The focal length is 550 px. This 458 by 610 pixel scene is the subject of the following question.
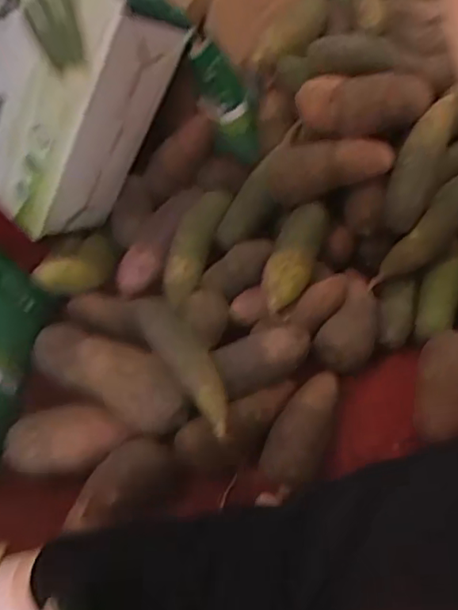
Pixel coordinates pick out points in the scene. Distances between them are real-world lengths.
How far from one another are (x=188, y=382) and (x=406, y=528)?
0.37 metres

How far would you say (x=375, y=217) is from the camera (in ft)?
2.67

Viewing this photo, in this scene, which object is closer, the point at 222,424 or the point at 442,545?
the point at 442,545

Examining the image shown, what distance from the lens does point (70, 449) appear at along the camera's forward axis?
705 mm

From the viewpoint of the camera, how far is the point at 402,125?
2.554 ft

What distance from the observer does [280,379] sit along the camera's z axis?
0.73 m

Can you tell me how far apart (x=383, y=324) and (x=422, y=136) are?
0.26 m

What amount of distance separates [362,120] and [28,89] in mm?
446

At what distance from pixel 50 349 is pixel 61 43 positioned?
38.4 cm

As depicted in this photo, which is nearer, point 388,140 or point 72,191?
point 388,140

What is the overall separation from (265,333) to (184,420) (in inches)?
6.02

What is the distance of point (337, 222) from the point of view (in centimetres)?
83.1

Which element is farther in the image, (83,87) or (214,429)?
(83,87)

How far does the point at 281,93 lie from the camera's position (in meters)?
0.93

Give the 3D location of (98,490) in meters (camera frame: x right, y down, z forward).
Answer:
(-0.149, 0.222, 0.653)

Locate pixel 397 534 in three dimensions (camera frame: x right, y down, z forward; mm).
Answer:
(132, 182, 391)

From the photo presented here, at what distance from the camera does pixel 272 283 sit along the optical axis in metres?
0.76

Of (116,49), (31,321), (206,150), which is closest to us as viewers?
(116,49)

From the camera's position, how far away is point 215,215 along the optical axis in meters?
0.91

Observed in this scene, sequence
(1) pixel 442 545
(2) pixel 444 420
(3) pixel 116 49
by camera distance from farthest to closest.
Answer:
(3) pixel 116 49 → (2) pixel 444 420 → (1) pixel 442 545

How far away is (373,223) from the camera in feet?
2.66

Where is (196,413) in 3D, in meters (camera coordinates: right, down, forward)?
(-0.037, 0.141, 0.694)

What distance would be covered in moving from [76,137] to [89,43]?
11.2 cm
